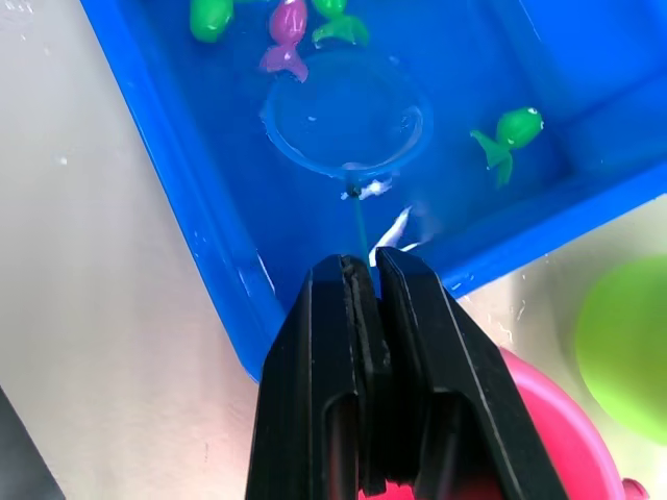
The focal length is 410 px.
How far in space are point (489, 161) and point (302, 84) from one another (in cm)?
10.0

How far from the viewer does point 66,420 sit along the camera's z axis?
182mm

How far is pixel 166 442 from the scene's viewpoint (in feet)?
0.612

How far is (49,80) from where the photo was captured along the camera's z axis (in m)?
0.196

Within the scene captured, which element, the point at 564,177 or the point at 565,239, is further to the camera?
the point at 564,177

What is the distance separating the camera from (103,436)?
7.23 inches

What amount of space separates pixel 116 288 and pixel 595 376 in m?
0.249

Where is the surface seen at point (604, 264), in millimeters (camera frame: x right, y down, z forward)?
(154, 9, 229)

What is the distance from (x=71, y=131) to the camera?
0.194 metres

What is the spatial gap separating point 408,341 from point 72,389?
0.609ft

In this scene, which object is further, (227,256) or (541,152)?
(541,152)

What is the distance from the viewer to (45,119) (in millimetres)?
195

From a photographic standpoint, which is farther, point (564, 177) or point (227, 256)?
point (564, 177)

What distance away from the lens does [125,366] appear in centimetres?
18.7

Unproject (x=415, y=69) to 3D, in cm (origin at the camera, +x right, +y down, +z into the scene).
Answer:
(4.1, -9.0, 20.4)

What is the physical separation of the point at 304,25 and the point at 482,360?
17.4 centimetres

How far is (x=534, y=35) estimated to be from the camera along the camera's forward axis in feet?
0.704

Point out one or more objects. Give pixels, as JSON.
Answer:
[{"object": "small round net", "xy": [346, 115]}]
